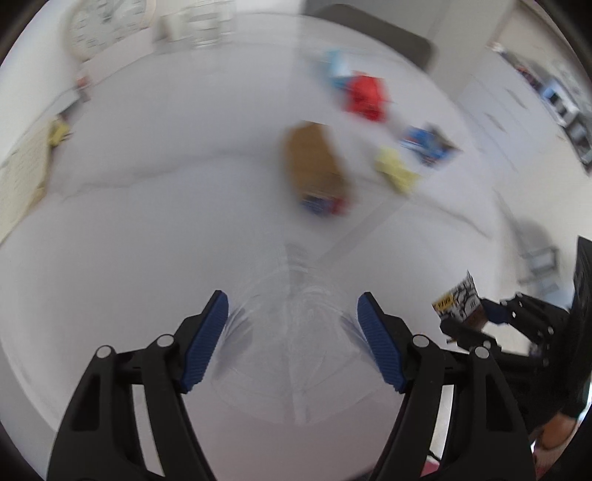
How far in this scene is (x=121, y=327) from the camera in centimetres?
18.7

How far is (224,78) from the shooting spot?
32.3 cm

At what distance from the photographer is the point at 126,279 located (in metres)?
0.205

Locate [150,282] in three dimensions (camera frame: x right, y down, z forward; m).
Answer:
(-0.152, 0.044, 0.208)

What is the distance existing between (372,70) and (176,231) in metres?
0.516

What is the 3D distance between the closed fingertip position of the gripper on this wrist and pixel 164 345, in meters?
0.078

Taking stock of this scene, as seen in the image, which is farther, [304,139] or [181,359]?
[304,139]

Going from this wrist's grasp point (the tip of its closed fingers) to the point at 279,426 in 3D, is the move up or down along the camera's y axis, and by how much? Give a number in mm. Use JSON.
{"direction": "down", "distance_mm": 154}

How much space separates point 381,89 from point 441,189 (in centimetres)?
18.4

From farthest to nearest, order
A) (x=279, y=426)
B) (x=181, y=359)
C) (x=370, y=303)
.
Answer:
1. (x=279, y=426)
2. (x=370, y=303)
3. (x=181, y=359)

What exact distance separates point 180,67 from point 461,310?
1.975 feet

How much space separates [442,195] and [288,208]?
9.45 inches

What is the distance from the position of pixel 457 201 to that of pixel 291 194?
0.882ft

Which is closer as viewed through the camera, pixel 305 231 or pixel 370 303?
pixel 370 303

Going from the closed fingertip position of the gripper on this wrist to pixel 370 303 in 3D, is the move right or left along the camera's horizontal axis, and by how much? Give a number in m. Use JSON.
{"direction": "right", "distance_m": 0.039}

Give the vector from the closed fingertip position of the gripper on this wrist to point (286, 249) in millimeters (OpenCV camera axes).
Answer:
(-6, -26, 107)

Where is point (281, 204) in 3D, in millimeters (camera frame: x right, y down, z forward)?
(-13, -41, 253)

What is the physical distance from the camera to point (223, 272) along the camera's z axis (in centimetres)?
22.2

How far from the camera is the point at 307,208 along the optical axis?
10.03 inches

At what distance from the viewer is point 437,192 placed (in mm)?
291

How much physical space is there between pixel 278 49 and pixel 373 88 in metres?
0.272

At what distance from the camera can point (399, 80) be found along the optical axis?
1.294 feet

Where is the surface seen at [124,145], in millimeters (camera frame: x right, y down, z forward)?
(-260, -148, 259)

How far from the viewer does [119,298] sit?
19.7cm

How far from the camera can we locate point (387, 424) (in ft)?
0.602

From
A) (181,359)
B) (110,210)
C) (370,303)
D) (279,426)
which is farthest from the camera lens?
(110,210)
